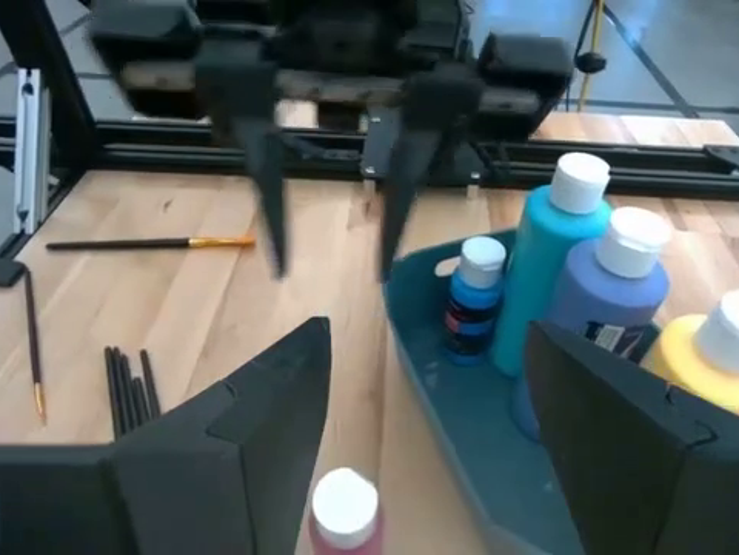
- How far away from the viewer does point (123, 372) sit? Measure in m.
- Point (123, 372) is at a depth of 0.357 m.
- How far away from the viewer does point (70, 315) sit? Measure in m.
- Point (70, 315) is at a depth of 0.398 m.
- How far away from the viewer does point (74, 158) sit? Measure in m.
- Point (74, 158) is at a depth of 0.525 m.
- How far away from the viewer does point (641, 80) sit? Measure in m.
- Point (641, 80) is at a depth of 2.728 m.
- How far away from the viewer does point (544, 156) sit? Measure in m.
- Point (544, 156) is at a depth of 0.542 m.
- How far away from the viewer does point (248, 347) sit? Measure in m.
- Point (248, 347) is at a depth of 0.376 m.
